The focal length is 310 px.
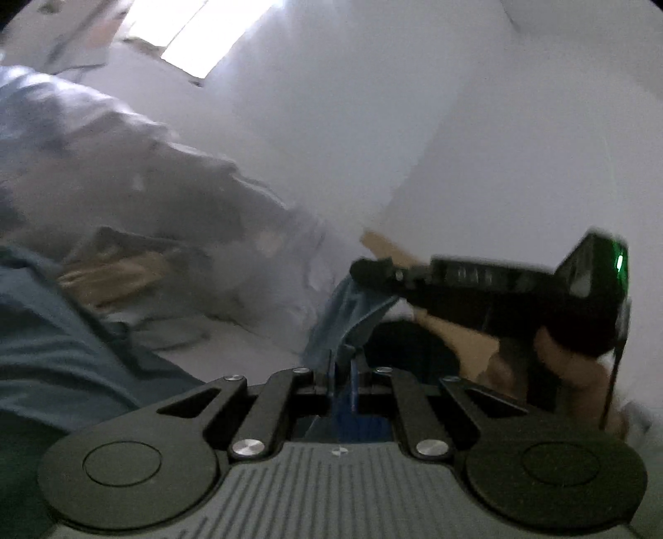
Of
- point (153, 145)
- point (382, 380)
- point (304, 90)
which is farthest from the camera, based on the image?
point (304, 90)

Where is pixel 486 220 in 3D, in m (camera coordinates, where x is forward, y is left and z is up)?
(1.198, -0.604, 0.269)

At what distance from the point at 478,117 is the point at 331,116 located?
79.7 cm

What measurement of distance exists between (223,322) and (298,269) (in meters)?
0.250

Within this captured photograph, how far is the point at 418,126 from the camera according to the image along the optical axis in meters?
1.437

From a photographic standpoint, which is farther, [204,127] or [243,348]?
[204,127]

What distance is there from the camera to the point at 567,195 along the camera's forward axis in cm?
96.1

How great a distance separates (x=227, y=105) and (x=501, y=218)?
118.5cm

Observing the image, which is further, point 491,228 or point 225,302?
point 491,228

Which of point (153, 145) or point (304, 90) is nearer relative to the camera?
point (153, 145)

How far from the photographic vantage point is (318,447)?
60mm

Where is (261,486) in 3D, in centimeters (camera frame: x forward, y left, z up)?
(4.7, 1.5, -3.7)

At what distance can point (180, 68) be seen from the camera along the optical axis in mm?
840

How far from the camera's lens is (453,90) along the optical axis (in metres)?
1.423

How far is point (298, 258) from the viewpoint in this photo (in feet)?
2.687

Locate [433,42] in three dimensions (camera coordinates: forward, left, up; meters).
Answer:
(1.218, -0.473, 1.277)

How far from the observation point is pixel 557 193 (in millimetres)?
993

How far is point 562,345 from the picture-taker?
0.547 feet

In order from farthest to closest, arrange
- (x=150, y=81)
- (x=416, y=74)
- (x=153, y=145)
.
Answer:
(x=416, y=74) > (x=150, y=81) > (x=153, y=145)

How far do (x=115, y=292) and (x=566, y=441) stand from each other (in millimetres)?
535

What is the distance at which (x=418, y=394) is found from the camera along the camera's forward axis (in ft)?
0.280

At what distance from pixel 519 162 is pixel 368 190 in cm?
74.4

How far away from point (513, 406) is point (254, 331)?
0.712 m
